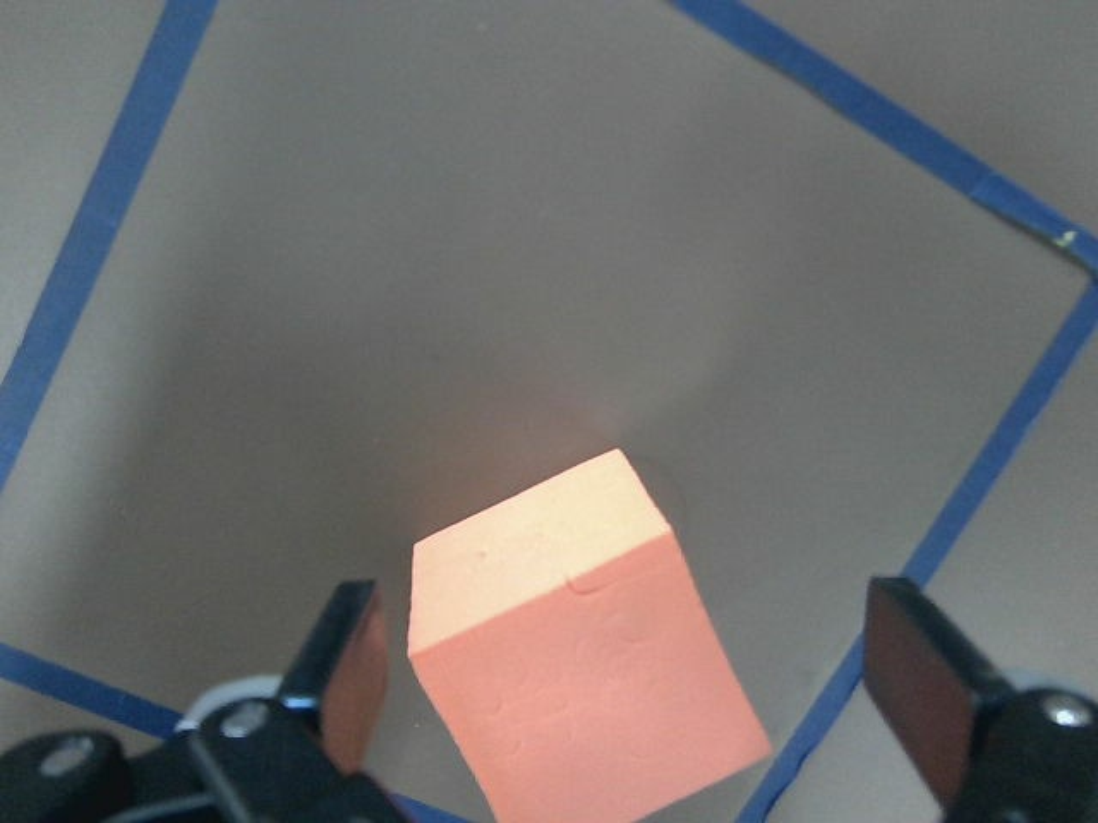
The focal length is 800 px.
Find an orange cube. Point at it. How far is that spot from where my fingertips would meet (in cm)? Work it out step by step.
Where the fingertips would meet: pixel (620, 602), depth ≈ 15.9 cm
Orange cube: pixel (570, 660), depth ≈ 16.1 cm
Forward = object depth - fingertip depth = 16.1 - 15.9 = 0.2 cm
Right of the fingertips ≈ -1.0 cm
Down from the fingertips ≈ 1.2 cm
Total distance = √(forward² + right² + down²) = √(0.2² + (-1.0)² + 1.2²) = 1.6 cm
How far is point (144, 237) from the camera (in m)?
0.195
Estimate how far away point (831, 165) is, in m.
0.211
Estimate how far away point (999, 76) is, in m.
0.212
